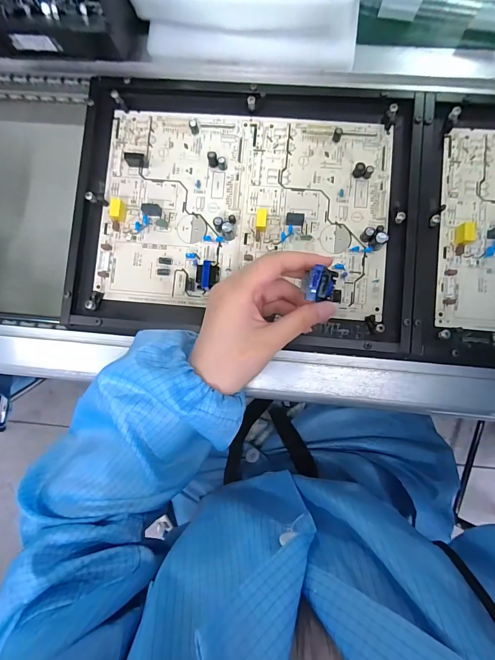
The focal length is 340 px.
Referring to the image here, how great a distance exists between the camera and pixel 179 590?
221mm

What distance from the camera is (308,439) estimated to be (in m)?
0.477

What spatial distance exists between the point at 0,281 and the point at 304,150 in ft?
1.428

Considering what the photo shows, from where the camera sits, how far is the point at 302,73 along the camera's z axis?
0.340 metres

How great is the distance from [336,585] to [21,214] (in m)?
0.552

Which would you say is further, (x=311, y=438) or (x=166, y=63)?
(x=311, y=438)

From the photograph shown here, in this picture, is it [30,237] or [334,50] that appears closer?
[334,50]

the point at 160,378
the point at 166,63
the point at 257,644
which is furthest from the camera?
the point at 166,63

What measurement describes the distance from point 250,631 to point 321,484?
0.158m

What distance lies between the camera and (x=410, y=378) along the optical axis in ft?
1.051

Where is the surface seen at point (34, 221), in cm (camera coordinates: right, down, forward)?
(-29.8, -15.1, 47.8)

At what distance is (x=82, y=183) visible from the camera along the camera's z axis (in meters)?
0.345

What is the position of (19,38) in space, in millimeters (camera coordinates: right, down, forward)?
(-203, -259, 304)

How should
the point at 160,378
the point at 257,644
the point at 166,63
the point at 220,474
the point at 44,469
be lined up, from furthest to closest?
the point at 220,474, the point at 166,63, the point at 44,469, the point at 160,378, the point at 257,644

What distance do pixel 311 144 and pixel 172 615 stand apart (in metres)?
0.403

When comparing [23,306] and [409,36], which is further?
[23,306]

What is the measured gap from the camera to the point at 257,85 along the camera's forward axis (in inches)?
13.53

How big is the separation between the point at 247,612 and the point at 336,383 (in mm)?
193

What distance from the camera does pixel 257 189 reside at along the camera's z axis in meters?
0.349

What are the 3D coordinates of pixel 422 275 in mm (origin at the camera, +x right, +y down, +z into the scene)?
(168, -52, 328)

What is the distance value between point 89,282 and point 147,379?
17.4 centimetres

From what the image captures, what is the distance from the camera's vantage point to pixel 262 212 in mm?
329

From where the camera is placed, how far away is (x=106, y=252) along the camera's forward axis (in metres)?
0.350
